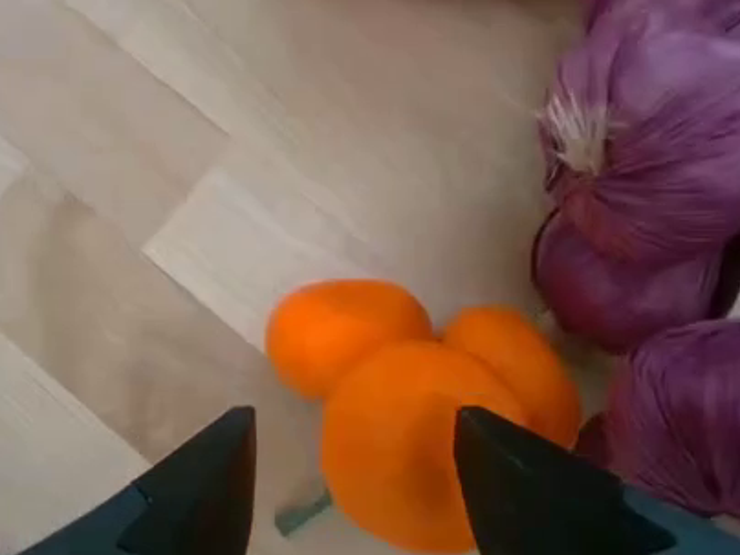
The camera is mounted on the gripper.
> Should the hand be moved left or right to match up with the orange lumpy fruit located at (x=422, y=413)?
right
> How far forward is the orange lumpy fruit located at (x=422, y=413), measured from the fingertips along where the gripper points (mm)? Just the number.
11
